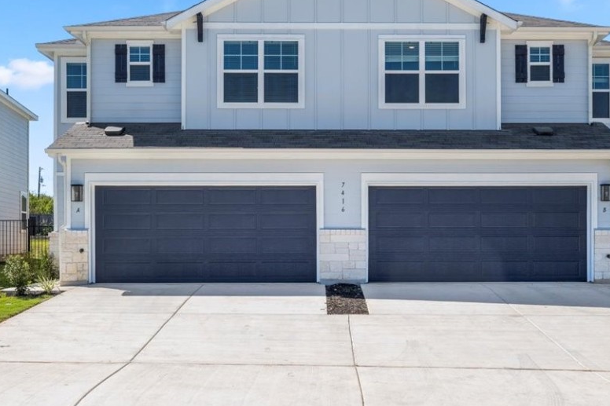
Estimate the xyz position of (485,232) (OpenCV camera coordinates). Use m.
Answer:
(4.10, 0.66, 15.03)

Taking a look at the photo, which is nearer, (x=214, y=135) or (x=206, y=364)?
(x=206, y=364)

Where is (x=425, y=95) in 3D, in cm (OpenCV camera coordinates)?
(291, -259, 1602)

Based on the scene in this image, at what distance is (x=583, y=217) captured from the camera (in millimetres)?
15043

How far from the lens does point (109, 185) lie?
1518 cm

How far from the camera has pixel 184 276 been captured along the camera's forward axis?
15.1 m

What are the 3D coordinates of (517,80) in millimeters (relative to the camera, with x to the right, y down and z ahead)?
(5375, -3101, 16736)

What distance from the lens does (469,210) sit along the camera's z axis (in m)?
15.1

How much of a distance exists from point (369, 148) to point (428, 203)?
6.06 feet

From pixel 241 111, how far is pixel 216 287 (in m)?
4.35

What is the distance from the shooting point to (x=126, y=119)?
16822 mm

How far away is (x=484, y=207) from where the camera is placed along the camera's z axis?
15.0 m

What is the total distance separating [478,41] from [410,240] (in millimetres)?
5179

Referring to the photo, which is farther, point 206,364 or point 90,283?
point 90,283

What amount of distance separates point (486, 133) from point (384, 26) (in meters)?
3.55

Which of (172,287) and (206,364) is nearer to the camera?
(206,364)

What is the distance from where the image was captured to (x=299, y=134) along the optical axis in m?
15.6

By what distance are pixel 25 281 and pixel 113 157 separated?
10.5ft

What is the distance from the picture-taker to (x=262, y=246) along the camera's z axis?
1510 centimetres

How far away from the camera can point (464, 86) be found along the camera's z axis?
630 inches

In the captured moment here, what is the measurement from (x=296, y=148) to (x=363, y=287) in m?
3.35
